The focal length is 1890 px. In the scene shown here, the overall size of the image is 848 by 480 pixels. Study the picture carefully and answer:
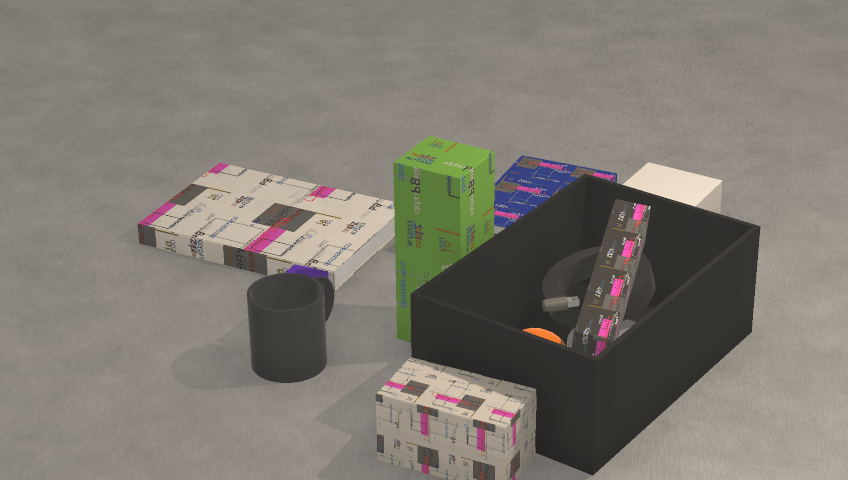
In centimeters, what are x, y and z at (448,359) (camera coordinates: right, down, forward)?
(2.2, 10.9, 172.8)

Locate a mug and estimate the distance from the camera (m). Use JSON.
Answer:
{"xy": [289, 326], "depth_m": 1.786}

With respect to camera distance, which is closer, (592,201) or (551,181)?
(592,201)

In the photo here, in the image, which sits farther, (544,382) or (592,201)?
(592,201)

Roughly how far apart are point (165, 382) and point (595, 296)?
42.4 centimetres

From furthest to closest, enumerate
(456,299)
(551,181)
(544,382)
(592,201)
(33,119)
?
(33,119) > (551,181) > (592,201) > (456,299) > (544,382)

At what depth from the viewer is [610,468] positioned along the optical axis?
1.69 metres

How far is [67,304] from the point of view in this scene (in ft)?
6.40

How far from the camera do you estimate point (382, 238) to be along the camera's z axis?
80.76 inches

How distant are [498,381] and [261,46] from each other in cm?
99.6

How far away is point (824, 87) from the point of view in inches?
94.93

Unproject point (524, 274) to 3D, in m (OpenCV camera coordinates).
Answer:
(0.100, 0.034, 1.879)

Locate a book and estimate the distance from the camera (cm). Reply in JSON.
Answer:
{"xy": [271, 224], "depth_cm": 204.9}

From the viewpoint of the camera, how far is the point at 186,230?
2.04 meters

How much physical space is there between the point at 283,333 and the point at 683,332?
14.79 inches

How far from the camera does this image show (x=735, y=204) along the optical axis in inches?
83.87

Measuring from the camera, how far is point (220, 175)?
215.6 centimetres

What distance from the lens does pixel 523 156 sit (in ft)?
7.27

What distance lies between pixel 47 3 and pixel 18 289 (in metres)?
0.83
